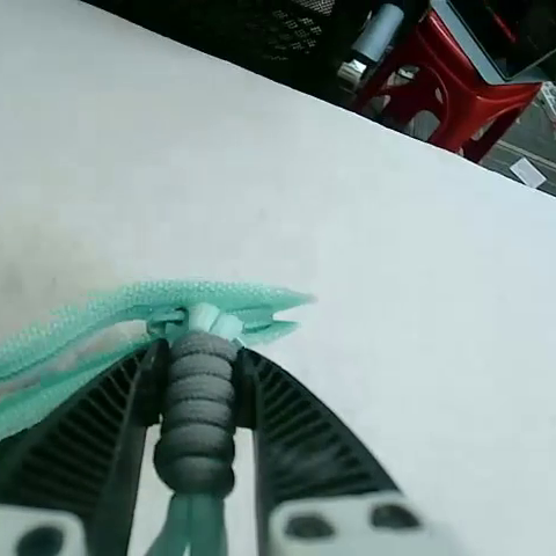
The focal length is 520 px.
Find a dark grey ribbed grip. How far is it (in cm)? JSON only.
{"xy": [196, 451], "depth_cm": 11.6}
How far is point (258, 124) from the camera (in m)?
0.420
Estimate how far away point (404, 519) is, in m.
0.080
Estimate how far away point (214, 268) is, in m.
0.363
